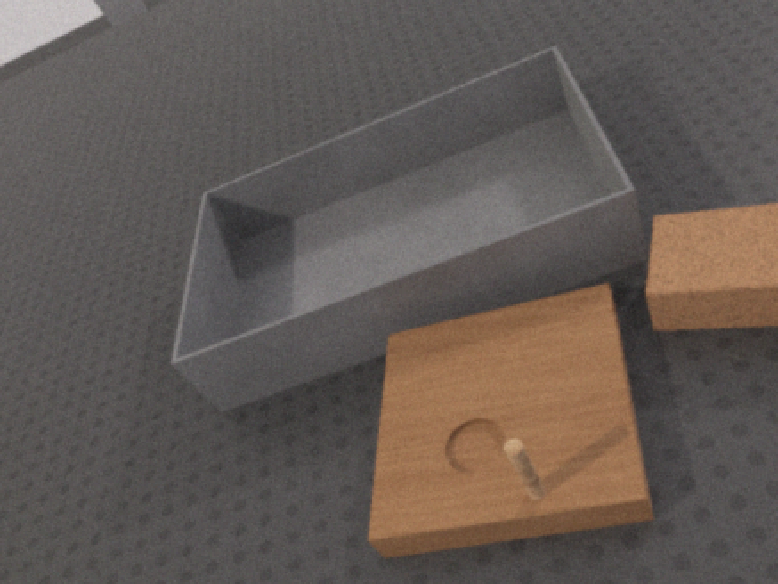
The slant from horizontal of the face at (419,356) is 0 degrees.
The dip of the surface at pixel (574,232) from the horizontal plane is 90 degrees.
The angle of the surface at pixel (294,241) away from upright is 90 degrees.
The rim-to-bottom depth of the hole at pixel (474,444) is 0.003 m.
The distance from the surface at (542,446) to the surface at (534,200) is 0.178 m.
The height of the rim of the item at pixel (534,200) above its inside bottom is 0.043 m.
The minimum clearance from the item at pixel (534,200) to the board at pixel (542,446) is 0.005 m.
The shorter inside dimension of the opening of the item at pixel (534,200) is 0.150 m.
